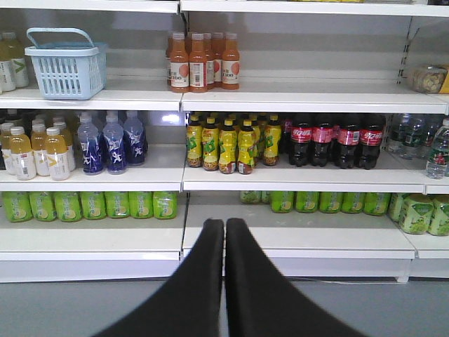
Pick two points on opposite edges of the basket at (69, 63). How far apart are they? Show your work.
Physical size ~ 23.9 cm
Endpoints: (31, 63), (105, 64)
Apparent size = sqrt((105 - 31)**2 + (64 - 63)**2) = 74 px
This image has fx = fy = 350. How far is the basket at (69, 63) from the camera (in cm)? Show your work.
Depth = focal length * physical size / apparent size = 350 * 23.9 / 74 = 113.0 cm
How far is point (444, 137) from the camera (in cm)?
125.8
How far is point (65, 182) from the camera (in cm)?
123.8
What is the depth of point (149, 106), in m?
1.139
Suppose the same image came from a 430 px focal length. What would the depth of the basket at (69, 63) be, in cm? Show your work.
Depth = focal length * physical size / apparent size = 430 * 23.9 / 74 = 138.9 cm
